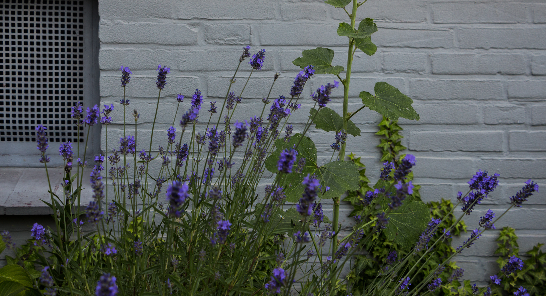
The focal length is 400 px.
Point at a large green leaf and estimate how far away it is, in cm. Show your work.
Position in the image: (389, 102)
Opposite edges: (360, 91), (418, 114)
Size in the image = sqrt((418 - 360)^2 + (114 - 91)^2) = 62 px
Real size ≈ 11.9 cm
Depth = focal length * real size / size in the image = 400 * 11.9 / 62 = 76.8 cm
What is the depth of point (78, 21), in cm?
114.6
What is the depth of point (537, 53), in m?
1.117
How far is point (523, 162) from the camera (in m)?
1.139
